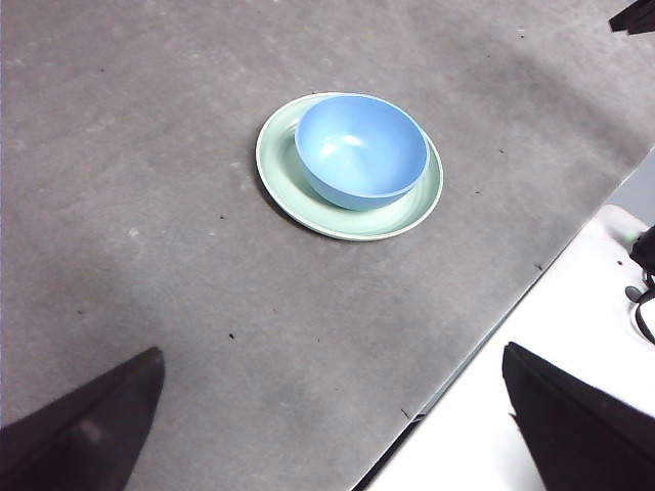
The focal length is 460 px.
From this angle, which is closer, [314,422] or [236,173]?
[314,422]

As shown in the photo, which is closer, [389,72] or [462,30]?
[389,72]

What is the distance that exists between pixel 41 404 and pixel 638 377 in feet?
1.68

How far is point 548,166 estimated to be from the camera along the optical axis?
1.879ft

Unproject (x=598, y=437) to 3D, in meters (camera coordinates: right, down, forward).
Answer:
(0.047, 0.034, 0.083)

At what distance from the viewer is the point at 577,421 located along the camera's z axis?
0.291 feet

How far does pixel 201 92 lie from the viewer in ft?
1.76

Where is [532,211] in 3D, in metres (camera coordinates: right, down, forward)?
(0.225, -0.040, 0.530)

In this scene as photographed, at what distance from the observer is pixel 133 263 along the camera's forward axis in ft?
1.36

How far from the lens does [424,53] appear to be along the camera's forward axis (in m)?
0.65

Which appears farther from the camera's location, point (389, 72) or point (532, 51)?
point (532, 51)

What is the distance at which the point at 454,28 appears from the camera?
2.273ft

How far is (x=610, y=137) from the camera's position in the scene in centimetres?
62.2

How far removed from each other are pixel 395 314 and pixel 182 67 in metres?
0.38

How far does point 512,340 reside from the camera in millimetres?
439

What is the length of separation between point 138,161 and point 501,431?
424 millimetres

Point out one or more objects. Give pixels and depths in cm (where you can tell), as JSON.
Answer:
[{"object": "empty bowl", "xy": [360, 150], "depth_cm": 51.6}, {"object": "black cable", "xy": [644, 297]}, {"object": "plate", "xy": [409, 215], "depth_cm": 49.4}]

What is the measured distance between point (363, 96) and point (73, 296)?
0.33 metres
